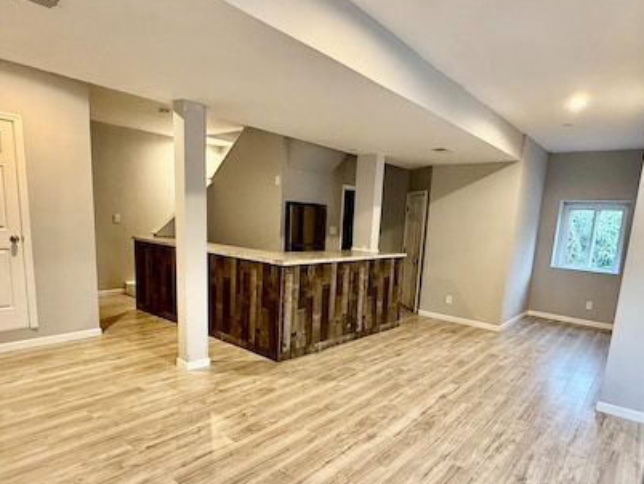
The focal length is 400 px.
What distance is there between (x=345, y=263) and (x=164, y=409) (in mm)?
2431

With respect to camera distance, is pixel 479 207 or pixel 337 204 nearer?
pixel 479 207

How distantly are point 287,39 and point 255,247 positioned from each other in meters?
4.42

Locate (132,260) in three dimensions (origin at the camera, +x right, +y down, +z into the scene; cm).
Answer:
(-317, 37, 700)

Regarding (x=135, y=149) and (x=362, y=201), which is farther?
(x=135, y=149)

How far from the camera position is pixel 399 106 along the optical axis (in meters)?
3.23

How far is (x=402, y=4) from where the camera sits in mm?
2448

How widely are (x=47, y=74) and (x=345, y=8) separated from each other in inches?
125

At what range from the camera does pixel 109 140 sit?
657 centimetres

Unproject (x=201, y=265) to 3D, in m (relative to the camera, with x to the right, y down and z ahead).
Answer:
(-1.08, 0.24, 3.73)

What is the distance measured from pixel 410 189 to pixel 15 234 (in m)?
5.64

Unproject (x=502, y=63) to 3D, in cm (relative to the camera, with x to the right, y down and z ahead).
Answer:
(135, -129, 310)

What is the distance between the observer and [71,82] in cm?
429

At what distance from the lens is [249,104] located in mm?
3546

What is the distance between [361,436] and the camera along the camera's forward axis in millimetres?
2553

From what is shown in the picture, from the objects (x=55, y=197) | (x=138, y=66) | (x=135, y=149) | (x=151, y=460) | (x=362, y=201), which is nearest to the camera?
(x=151, y=460)

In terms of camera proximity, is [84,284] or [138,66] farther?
[84,284]

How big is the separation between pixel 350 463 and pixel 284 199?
4281mm

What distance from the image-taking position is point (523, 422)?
2.83 m

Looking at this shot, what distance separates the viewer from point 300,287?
13.4 feet

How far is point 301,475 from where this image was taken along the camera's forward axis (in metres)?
2.13

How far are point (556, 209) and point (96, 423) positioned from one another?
6.69m

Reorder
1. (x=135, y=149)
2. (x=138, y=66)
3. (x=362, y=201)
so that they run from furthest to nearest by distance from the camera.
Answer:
(x=135, y=149), (x=362, y=201), (x=138, y=66)
